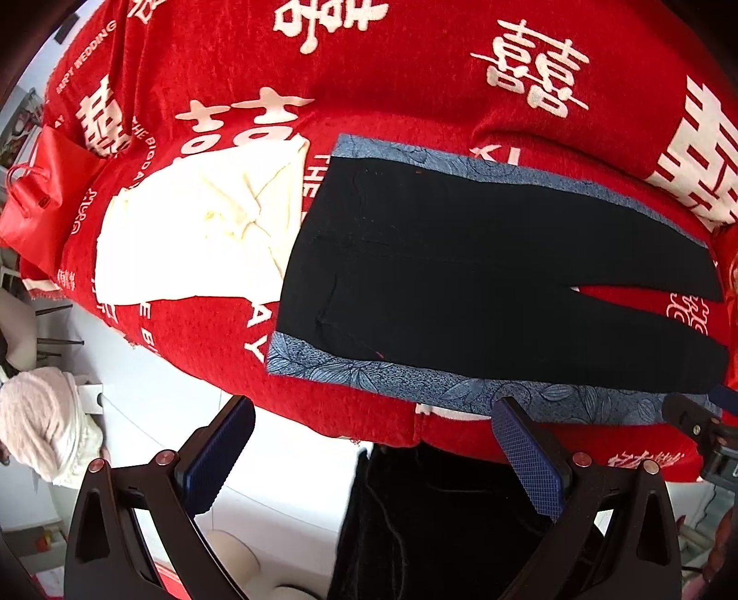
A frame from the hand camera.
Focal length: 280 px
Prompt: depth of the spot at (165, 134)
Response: Approx. 491 mm

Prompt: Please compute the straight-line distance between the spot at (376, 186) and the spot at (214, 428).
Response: Approx. 347 mm

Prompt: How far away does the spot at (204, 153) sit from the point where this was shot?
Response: Approx. 418 mm

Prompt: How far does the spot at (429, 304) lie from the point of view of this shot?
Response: Approx. 309 mm

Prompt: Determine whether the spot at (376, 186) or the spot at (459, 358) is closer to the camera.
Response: The spot at (459, 358)

